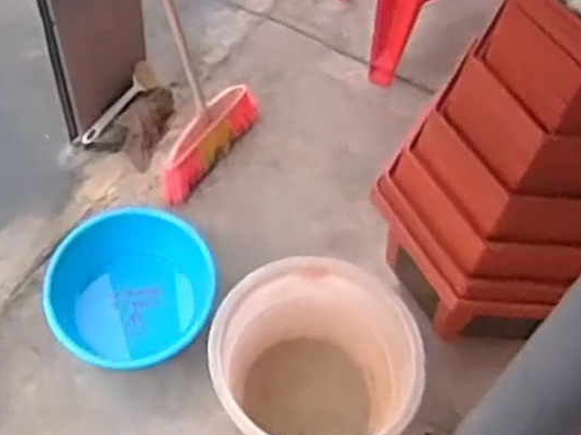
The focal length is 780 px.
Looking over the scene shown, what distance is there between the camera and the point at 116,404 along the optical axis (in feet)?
4.821

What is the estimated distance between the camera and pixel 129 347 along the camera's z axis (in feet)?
4.895

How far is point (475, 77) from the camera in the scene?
3.619 ft

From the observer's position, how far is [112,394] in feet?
4.848

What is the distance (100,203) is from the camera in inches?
67.63

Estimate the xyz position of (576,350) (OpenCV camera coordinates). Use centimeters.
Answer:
(29.2, 13.6, 84.9)

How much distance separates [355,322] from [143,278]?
1.392ft

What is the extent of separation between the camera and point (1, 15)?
195.1 cm

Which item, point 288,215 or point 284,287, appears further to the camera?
point 288,215

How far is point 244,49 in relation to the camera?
77.00 inches

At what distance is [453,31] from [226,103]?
672 mm

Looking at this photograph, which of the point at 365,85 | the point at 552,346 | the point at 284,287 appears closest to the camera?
the point at 552,346

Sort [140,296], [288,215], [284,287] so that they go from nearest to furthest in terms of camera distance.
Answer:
[284,287] → [140,296] → [288,215]

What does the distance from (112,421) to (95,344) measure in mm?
145

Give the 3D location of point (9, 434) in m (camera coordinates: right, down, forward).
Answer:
(-0.511, 0.395, 1.408)

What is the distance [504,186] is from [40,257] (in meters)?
0.955

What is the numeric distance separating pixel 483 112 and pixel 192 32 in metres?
1.016

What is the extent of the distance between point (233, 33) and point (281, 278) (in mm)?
863

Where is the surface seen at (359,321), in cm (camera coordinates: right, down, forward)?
(11.5, 17.5, 136.0)

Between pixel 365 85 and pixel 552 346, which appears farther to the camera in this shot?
pixel 365 85

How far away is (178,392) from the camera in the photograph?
59.83 inches

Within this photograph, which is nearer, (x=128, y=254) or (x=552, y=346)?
(x=552, y=346)

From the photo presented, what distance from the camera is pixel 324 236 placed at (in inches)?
65.36
